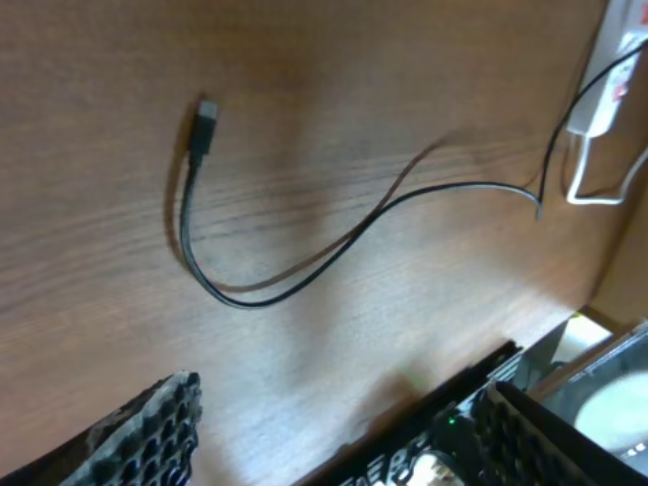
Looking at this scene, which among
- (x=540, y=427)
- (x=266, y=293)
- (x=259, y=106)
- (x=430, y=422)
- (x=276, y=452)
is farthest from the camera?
(x=430, y=422)

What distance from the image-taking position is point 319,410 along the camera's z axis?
0.41 m

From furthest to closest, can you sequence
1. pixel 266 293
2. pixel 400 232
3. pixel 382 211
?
pixel 400 232 → pixel 382 211 → pixel 266 293

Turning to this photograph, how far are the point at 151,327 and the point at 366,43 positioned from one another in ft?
0.68

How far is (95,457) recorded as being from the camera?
0.203 ft

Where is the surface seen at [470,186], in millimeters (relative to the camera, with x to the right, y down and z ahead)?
(135, -52, 402)

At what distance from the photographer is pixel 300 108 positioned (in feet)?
0.84

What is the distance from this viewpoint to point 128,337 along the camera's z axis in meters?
0.25

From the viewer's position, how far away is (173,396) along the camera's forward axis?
0.08 metres

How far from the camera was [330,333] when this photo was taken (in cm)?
37.0

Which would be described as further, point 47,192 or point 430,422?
point 430,422

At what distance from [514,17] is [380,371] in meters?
0.34

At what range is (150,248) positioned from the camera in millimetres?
238

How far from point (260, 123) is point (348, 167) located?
75 mm

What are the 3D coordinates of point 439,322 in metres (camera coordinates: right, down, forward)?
(0.128, 0.088, 0.488)

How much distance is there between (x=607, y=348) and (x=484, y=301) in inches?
14.35

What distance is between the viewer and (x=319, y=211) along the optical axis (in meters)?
0.30

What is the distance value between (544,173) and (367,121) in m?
0.29

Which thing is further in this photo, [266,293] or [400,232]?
[400,232]

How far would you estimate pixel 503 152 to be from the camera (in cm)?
41.1

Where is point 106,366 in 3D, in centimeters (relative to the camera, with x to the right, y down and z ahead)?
(-12.1, 6.9, 25.3)

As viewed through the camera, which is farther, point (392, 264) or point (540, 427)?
point (392, 264)

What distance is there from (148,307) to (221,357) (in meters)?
0.07
